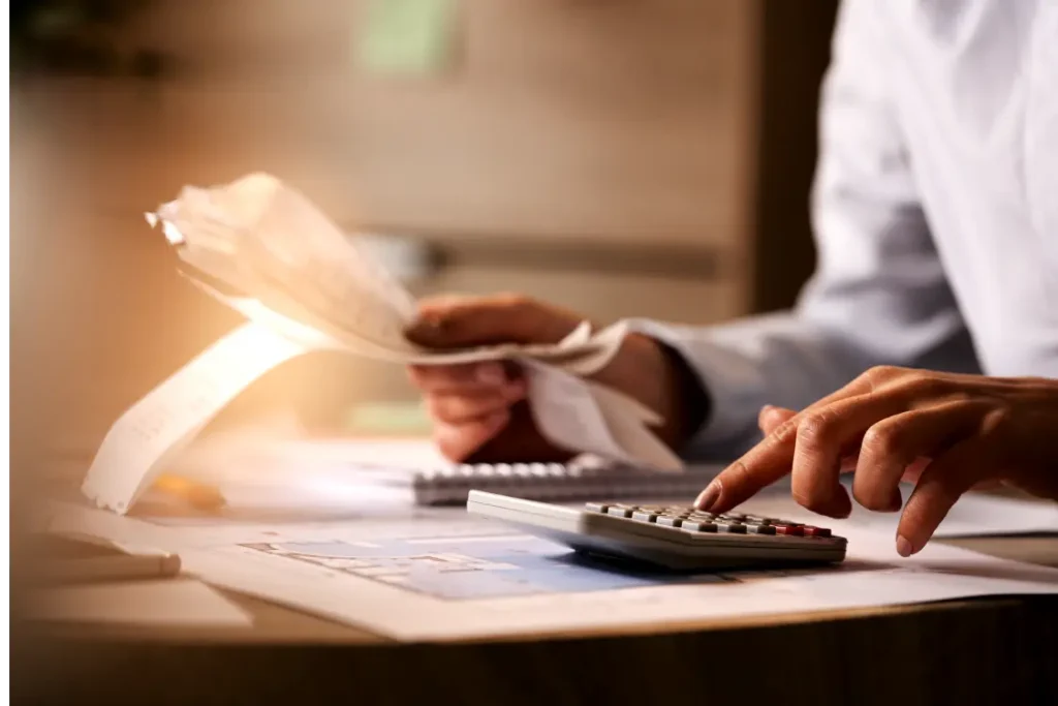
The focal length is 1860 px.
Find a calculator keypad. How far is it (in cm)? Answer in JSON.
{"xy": [707, 520], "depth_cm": 70.0}
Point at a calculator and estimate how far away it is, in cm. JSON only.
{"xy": [666, 534], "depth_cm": 67.5}
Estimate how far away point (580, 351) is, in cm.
95.9
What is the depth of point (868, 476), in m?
0.715
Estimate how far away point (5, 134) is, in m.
0.579
